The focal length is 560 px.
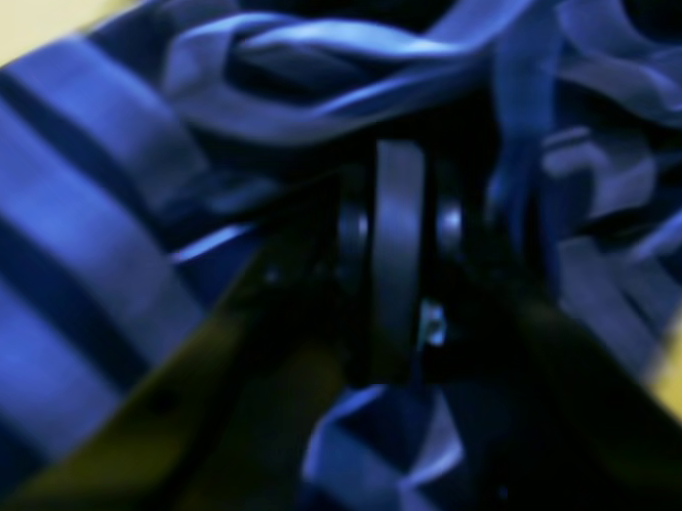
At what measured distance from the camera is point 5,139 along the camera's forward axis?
0.15m

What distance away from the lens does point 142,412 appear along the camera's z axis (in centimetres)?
6.3

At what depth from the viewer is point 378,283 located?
9.6 cm

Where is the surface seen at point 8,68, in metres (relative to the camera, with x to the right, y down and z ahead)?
(-0.090, -0.052, 0.158)

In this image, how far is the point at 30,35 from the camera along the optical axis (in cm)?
16.2

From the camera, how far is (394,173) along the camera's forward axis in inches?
3.86

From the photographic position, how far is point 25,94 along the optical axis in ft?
0.51

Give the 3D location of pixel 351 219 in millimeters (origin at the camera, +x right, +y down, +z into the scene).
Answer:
(2, -6, 97)

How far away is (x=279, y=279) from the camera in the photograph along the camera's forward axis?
0.09 m

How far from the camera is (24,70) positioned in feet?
0.52

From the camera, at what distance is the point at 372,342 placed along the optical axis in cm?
10.0

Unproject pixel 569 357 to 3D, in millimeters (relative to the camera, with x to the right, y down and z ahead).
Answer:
(28, 13, 67)
